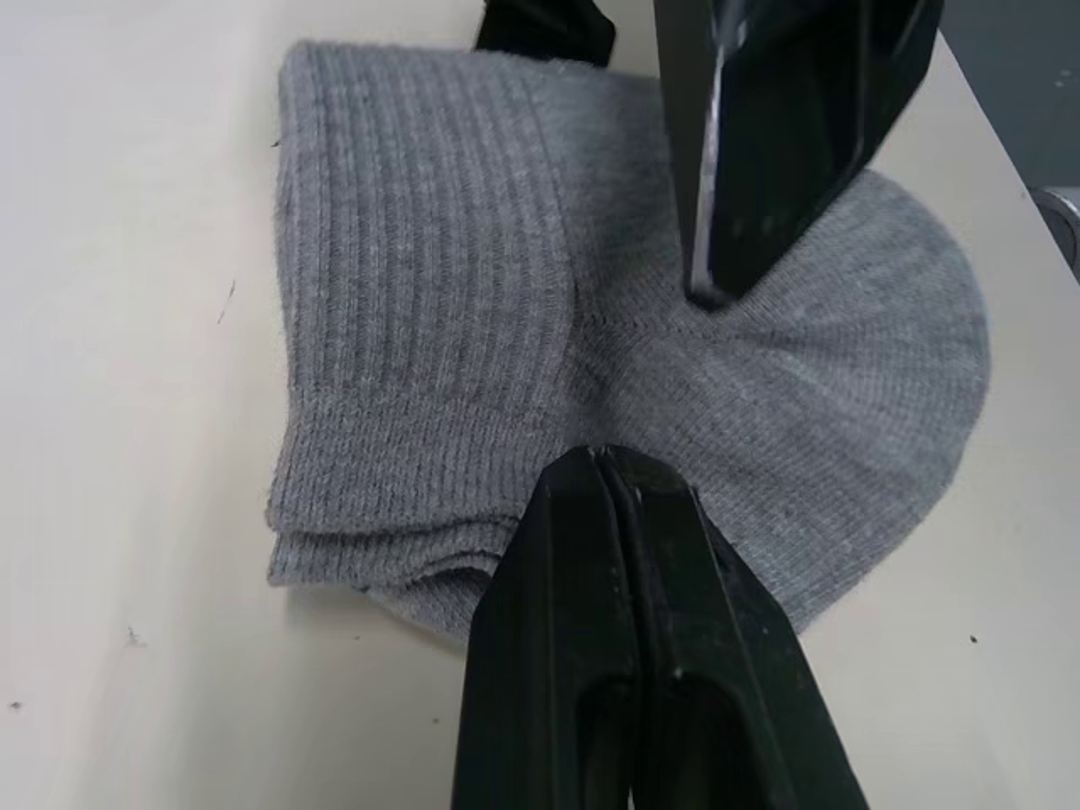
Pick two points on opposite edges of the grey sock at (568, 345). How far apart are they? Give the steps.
True size ~ 10.9 cm
Edge pixels: (287, 338), (987, 357)
Apparent size = sqrt((987 - 287)**2 + (357 - 338)**2) = 700 px
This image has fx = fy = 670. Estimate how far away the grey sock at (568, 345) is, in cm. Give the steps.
Distance from the camera = focal length * true size / apparent size = 670 * 10.9 / 700 = 10.4 cm
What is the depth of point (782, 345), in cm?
10.2
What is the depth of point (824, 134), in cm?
6.7
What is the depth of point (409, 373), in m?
0.097
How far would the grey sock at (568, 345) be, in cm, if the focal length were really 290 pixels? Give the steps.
Distance from the camera = focal length * true size / apparent size = 290 * 10.9 / 700 = 4.5 cm
